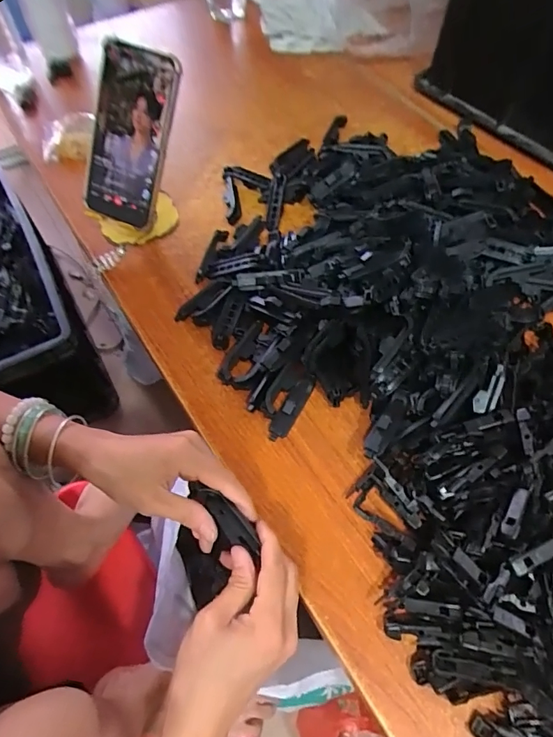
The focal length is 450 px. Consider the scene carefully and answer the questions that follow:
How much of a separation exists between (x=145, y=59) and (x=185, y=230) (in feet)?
0.557

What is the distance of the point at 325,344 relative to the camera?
430mm

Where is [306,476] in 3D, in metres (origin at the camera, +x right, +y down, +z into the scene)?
(0.027, 0.096, 0.401)

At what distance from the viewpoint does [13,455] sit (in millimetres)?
364

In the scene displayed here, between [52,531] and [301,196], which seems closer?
[52,531]

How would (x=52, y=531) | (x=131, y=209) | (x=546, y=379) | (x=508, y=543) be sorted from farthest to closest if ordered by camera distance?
(x=131, y=209)
(x=52, y=531)
(x=546, y=379)
(x=508, y=543)

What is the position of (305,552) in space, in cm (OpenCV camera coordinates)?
(2.4, 15.1, 37.0)

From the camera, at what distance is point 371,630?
13.33 inches

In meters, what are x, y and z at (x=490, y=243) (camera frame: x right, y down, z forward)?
(0.224, -0.131, 0.476)

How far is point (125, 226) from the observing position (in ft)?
1.697

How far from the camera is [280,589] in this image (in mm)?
293

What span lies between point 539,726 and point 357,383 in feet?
0.893

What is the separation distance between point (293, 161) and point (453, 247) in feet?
0.790

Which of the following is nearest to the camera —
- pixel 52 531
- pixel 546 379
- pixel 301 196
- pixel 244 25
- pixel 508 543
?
pixel 508 543

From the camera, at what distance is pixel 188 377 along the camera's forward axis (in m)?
0.448

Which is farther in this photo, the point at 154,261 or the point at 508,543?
the point at 154,261

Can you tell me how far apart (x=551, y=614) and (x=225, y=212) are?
1.637 ft

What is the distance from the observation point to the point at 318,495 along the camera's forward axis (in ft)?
1.288

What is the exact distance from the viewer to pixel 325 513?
38.4cm

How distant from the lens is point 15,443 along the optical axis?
35.9 cm

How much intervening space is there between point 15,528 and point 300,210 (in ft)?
1.474

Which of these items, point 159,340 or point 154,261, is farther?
point 154,261

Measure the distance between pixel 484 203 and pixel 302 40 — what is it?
1.608 feet
